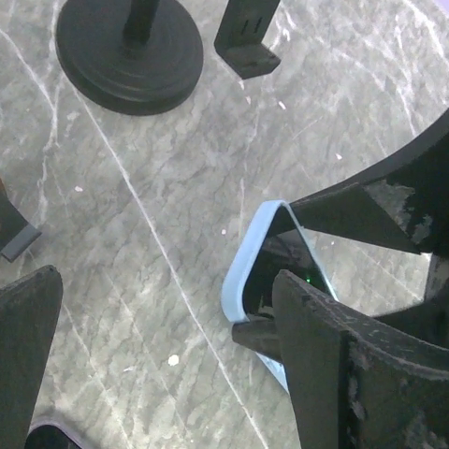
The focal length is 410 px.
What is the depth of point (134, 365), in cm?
25.9
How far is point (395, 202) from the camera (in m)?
0.194
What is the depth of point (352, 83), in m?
0.378
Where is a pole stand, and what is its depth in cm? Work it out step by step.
Location: (129, 50)
Edges: (58, 57), (203, 57)
Size in the image = 203 - 58 = 145 px
True size ~ 10.9 cm
Depth = focal length * true size / size in the image = 410 * 10.9 / 145 = 30.8 cm
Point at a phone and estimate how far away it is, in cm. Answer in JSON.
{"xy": [275, 250], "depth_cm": 21.6}
